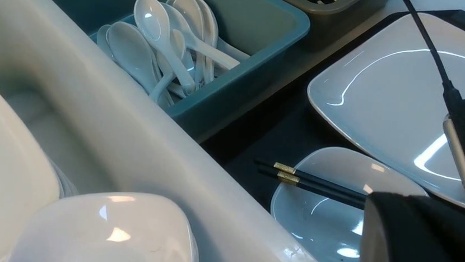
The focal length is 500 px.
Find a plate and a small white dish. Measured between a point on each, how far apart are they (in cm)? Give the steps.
Plate: at (376, 92), depth ≈ 58.9 cm
Small white dish: at (110, 240), depth ≈ 35.2 cm
Difference across the image ≈ 28.1 cm
Depth difference = 58.9 - 35.2 = 23.7 cm
Distance = sqrt(difference across the image^2 + depth difference^2) = sqrt(28.1^2 + 23.7^2) = 36.8 cm
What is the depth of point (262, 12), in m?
0.60
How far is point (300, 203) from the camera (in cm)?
48.1
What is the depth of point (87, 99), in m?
0.46
